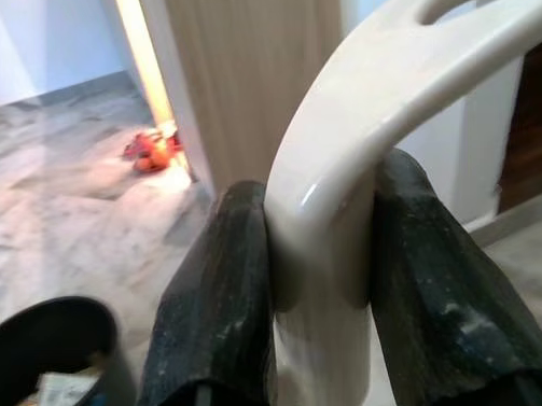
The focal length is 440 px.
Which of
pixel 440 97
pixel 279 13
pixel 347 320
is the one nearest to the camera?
pixel 440 97

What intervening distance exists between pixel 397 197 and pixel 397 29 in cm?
2.6

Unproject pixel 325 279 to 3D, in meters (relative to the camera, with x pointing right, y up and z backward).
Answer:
(0.009, -0.013, -0.075)

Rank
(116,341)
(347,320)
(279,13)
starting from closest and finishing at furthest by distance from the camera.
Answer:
1. (347,320)
2. (116,341)
3. (279,13)

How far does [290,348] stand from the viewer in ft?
0.31

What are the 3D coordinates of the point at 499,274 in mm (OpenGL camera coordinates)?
(32, -10, -62)

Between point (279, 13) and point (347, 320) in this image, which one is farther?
point (279, 13)

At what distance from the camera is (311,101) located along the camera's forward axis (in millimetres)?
75

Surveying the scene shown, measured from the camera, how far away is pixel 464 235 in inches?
2.68

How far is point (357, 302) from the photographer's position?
84 mm

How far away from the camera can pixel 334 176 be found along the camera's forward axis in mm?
63

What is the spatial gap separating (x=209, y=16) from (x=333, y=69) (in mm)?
1018

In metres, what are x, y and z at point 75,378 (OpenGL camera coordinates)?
(-0.341, -0.307, -0.768)

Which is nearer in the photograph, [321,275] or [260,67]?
[321,275]

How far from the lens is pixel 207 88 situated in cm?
107.9

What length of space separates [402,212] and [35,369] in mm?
973

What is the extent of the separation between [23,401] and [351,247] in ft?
3.19

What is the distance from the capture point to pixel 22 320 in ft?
2.73

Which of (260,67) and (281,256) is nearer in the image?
(281,256)

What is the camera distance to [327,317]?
0.272 ft

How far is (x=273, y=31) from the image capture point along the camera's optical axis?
1067 mm
